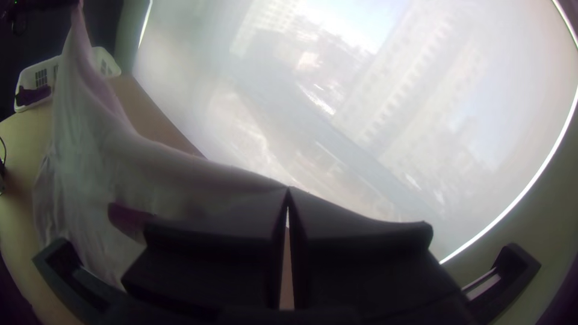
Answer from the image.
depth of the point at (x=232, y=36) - 64.9 cm
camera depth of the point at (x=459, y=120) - 42.7 cm
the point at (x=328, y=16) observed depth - 50.1 cm
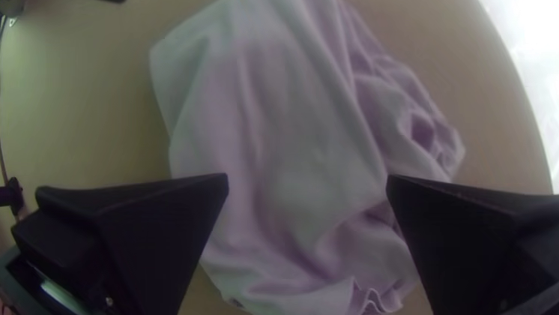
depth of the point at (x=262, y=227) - 14.9 cm
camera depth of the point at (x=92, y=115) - 22.6 cm
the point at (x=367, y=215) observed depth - 14.6 cm
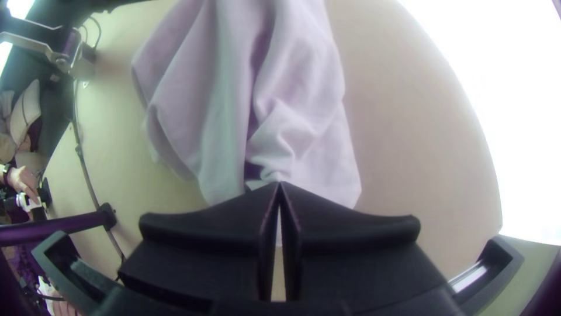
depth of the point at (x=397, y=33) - 29.8 cm
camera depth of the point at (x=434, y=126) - 27.2 cm
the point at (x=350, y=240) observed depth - 3.7 cm
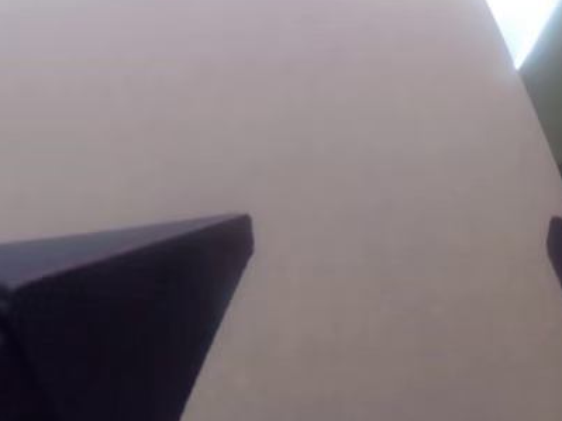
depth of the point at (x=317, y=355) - 30.0 cm
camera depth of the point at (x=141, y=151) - 36.6 cm
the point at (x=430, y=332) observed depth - 30.8 cm
